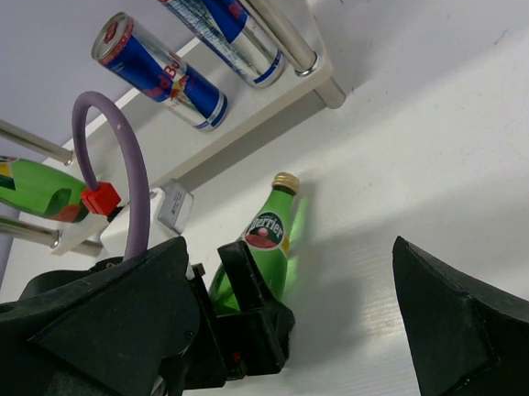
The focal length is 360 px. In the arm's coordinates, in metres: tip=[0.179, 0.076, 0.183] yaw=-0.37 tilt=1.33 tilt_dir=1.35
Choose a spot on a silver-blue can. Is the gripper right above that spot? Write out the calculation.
Silver-blue can: pixel (208, 9)
Spot straight below the gripper: (417, 304)
Gap right in the picture ≈ -0.103 m
Gap up in the picture ≈ 0.236 m
Picture right, in the arm's axes = (cos(yaw), sin(yaw)) = (cos(-0.37), sin(-0.37)) = (0.932, -0.362)
Picture up, in the arm's axes = (-sin(yaw), cos(yaw)) = (0.362, 0.932)
Move = gap right × picture right + gap up × picture up = -0.103 × (0.932, -0.362) + 0.236 × (0.362, 0.932) = (-0.011, 0.257) m
New position = tip + move = (0.179, 0.076) + (-0.011, 0.257) = (0.168, 0.333) m
Distance to move = √((-0.011)² + 0.257²) = 0.257 m
Lined up (within 0.02 m)? 0.257 ≥ 0.02, so no
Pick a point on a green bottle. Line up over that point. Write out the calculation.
Green bottle: pixel (35, 188)
Spot straight below the gripper: (417, 304)
Gap right in the picture ≈ -0.421 m
Gap up in the picture ≈ 0.155 m
Picture right, in the arm's axes = (cos(yaw), sin(yaw)) = (cos(-0.37), sin(-0.37)) = (0.932, -0.362)
Picture up, in the arm's axes = (-sin(yaw), cos(yaw)) = (0.362, 0.932)
Move = gap right × picture right + gap up × picture up = -0.421 × (0.932, -0.362) + 0.155 × (0.362, 0.932) = (-0.336, 0.297) m
New position = tip + move = (0.179, 0.076) + (-0.336, 0.297) = (-0.157, 0.373) m
Distance to move = √((-0.336)² + 0.297²) = 0.448 m
Lined up before the move (within 0.02 m)? 0.448 ≥ 0.02, so no
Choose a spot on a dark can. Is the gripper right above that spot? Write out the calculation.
Dark can: pixel (126, 49)
Spot straight below the gripper: (417, 304)
Gap right in the picture ≈ -0.175 m
Gap up in the picture ≈ 0.209 m
Picture right, in the arm's axes = (cos(yaw), sin(yaw)) = (cos(-0.37), sin(-0.37)) = (0.932, -0.362)
Picture up, in the arm's axes = (-sin(yaw), cos(yaw)) = (0.362, 0.932)
Move = gap right × picture right + gap up × picture up = -0.175 × (0.932, -0.362) + 0.209 × (0.362, 0.932) = (-0.087, 0.258) m
New position = tip + move = (0.179, 0.076) + (-0.087, 0.258) = (0.092, 0.334) m
Distance to move = √((-0.087)² + 0.258²) = 0.272 m
Lined up (within 0.02 m)? 0.272 ≥ 0.02, so no
